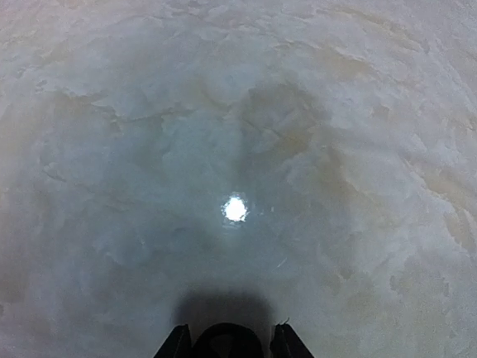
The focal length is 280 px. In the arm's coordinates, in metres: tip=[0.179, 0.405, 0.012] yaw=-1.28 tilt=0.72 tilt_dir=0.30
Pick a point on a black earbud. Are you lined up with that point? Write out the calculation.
Black earbud: at (246, 355)
Where the gripper would land, going straight down: (231, 337)
Error right in the image ≈ 0.005 m
Error up in the image ≈ -0.008 m
Image right, in the arm's axes = (cos(yaw), sin(yaw)) = (cos(-1.28), sin(-1.28)) = (0.287, -0.958)
Image up, in the arm's axes = (-sin(yaw), cos(yaw)) = (0.958, 0.287)
Move = error right × image right + error up × image up = 0.005 × (0.287, -0.958) + (-0.008) × (0.958, 0.287) = (-0.006, -0.007) m
Goal = tip + move = (0.179, 0.405) + (-0.006, -0.007) = (0.173, 0.398) m
Length of the move = √((-0.006)² + (-0.007)²) = 0.009 m
Lined up (within 0.02 m)? 0.009 < 0.02, so yes
